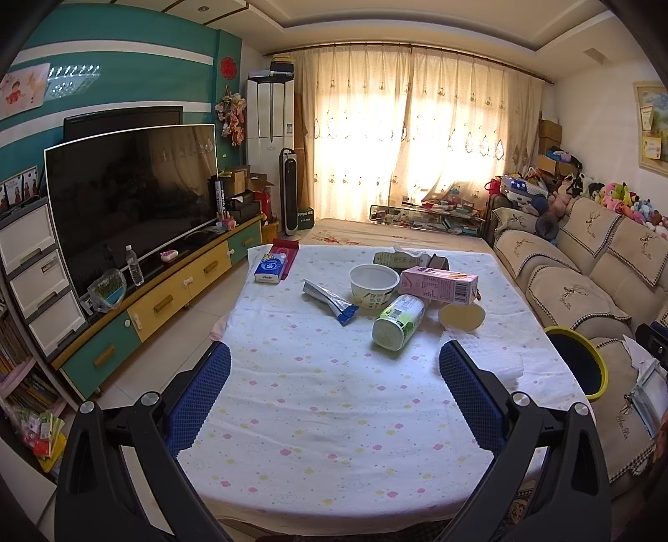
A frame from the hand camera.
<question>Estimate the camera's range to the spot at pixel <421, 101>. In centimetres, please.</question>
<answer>223.3 centimetres</answer>
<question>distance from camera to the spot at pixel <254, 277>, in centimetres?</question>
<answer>54.2 centimetres</answer>
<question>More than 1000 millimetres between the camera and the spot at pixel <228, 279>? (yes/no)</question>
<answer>yes</answer>
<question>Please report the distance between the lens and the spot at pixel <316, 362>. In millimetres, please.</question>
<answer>344 millimetres</answer>
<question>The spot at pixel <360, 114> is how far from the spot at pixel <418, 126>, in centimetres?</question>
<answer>66.2 centimetres</answer>
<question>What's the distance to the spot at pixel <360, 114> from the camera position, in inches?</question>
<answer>97.5 inches</answer>
